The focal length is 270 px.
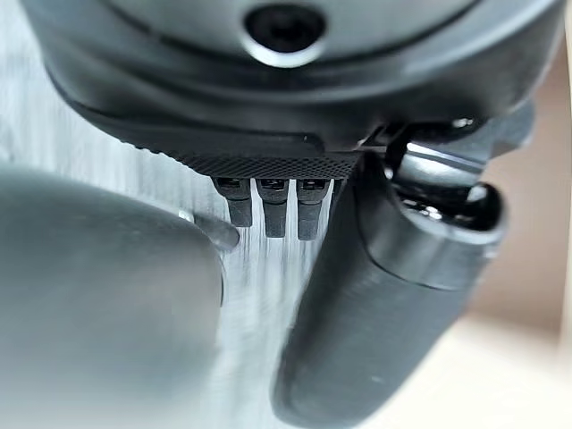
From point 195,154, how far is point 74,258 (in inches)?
2.06

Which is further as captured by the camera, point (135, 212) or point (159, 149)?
point (135, 212)

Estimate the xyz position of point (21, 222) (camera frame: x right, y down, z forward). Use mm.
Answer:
(-77, -1, 75)

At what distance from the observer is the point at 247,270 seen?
1.889 ft

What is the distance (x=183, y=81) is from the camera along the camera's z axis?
48mm

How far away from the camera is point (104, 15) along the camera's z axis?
0.139 feet

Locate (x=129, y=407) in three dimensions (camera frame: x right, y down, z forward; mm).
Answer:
(-63, 68, 101)

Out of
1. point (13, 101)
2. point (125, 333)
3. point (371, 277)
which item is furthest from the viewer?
point (13, 101)

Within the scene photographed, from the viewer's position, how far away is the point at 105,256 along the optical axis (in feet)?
0.296

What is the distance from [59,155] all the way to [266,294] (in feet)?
1.485

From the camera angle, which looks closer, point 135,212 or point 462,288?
point 462,288

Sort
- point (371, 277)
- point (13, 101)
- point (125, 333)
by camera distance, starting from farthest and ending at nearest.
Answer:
point (13, 101), point (125, 333), point (371, 277)

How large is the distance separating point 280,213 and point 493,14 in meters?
0.121

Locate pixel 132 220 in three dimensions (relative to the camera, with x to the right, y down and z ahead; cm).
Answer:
(-6.1, -0.2, 10.0)

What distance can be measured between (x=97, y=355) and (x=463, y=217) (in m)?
0.113

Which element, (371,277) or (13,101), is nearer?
(371,277)

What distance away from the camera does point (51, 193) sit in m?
0.083

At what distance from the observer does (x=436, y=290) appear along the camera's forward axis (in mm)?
60

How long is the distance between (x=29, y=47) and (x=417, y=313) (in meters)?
0.687

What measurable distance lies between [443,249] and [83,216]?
4.09 inches

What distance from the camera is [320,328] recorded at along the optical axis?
2.89 inches

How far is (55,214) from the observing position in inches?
3.23

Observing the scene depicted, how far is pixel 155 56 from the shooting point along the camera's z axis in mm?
46
